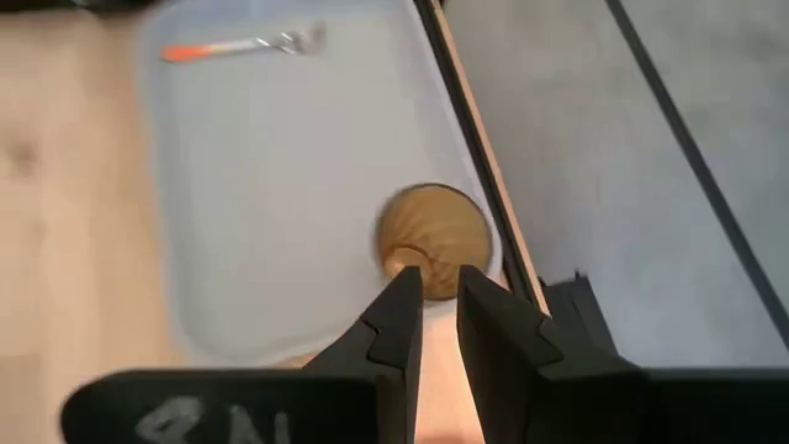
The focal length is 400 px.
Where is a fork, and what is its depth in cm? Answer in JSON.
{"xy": [247, 46], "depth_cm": 51.7}
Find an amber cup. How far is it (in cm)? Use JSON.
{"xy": [430, 228], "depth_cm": 32.8}
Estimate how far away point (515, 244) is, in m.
0.46
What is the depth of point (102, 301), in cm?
41.3
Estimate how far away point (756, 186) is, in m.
1.51
